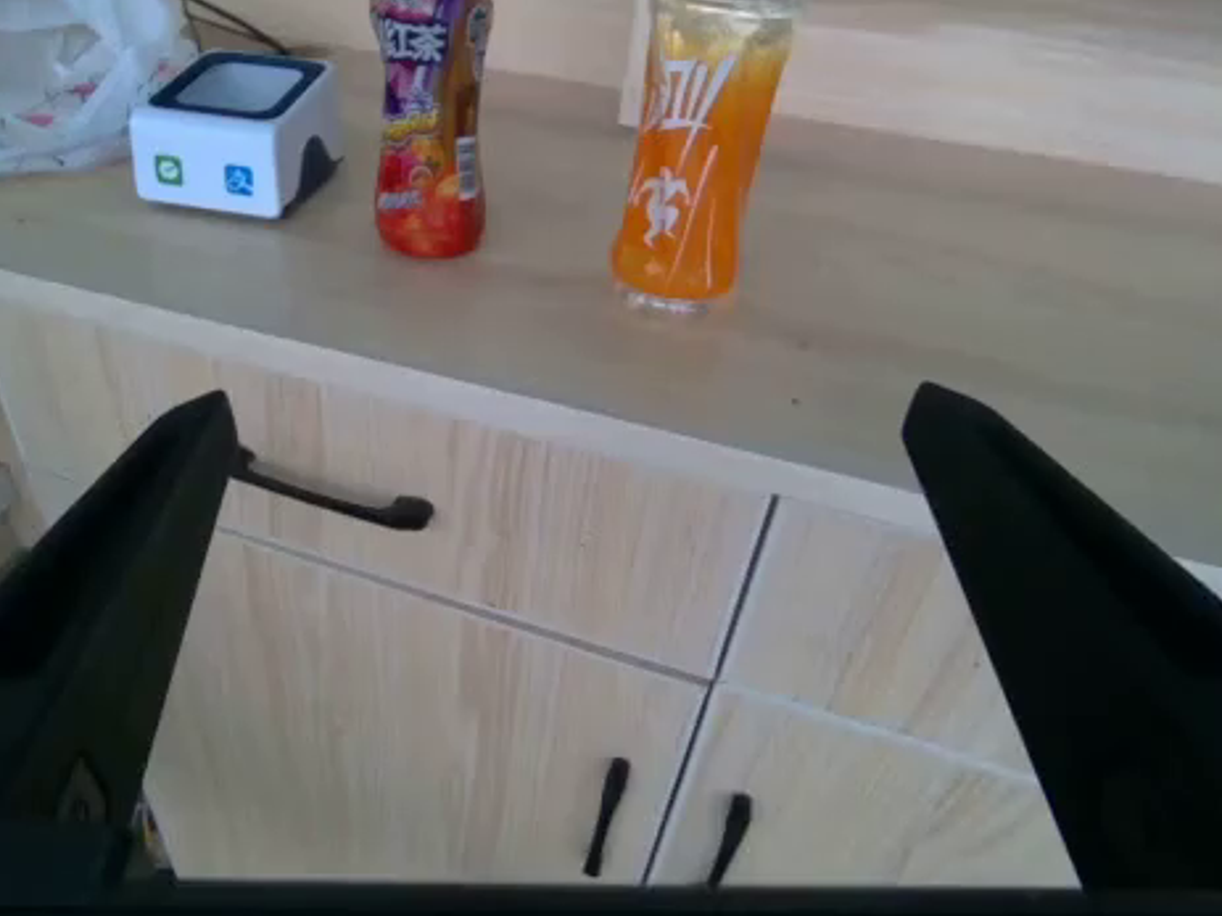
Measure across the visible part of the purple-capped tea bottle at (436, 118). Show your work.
Physical span ~ 5.0 cm
Endpoints: (384, 118), (479, 118)
Span in pixels = 479 - 384 = 95 px
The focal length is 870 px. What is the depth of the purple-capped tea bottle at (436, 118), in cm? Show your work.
Depth = focal length * physical span / span in pixels = 870 * 5.0 / 95 = 45.8 cm
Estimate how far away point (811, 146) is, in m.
0.684
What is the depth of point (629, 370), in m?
0.421
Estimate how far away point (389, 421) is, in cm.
42.7
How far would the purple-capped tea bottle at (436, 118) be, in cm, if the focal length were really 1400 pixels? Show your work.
Depth = focal length * physical span / span in pixels = 1400 * 5.0 / 95 = 73.7 cm
